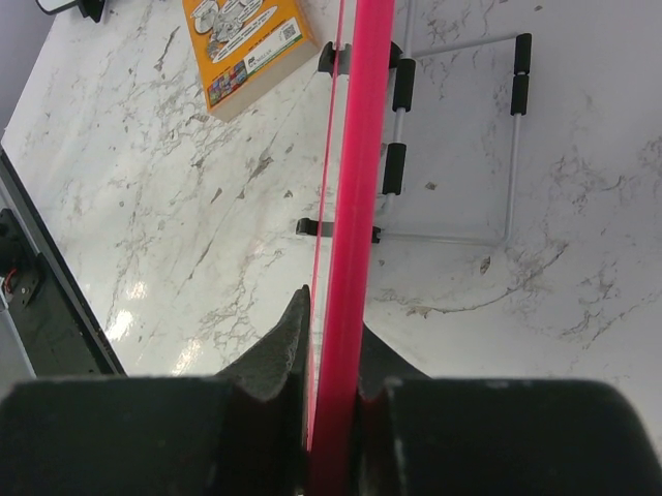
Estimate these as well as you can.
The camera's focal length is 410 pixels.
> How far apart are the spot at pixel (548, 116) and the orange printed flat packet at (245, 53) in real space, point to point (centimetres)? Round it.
That's roughly 29 centimetres.
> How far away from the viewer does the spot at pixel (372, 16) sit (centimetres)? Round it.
The spot at pixel (372, 16) sits about 8 centimetres away.
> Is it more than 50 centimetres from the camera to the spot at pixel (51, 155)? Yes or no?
Yes
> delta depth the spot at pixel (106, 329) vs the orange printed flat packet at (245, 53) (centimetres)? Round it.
That's about 11 centimetres.
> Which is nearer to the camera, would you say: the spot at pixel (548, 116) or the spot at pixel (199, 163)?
The spot at pixel (548, 116).
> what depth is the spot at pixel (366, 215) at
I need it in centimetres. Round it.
The camera is 8 centimetres from the spot at pixel (366, 215).
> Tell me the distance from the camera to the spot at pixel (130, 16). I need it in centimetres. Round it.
Close to 58 centimetres.
